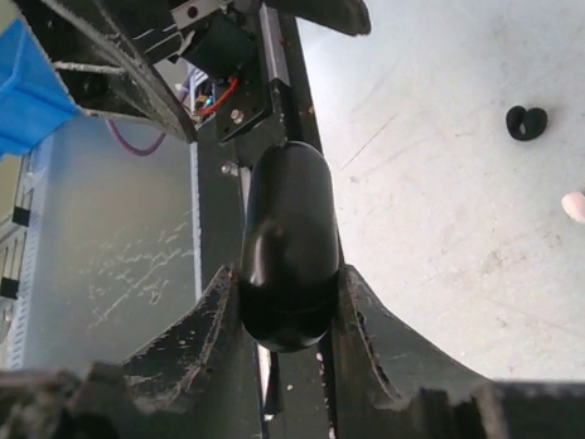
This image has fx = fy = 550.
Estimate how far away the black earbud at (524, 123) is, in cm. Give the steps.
Real size ≈ 2.4 cm
Opposite edges: (506, 123), (546, 123)
Apparent size = 546 − 506 = 40 px
Distance = focal length × real size / apparent size = 550 × 2.4 / 40 = 33.0 cm
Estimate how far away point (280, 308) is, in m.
0.130
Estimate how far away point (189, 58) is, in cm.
55.6
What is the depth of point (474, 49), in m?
0.400
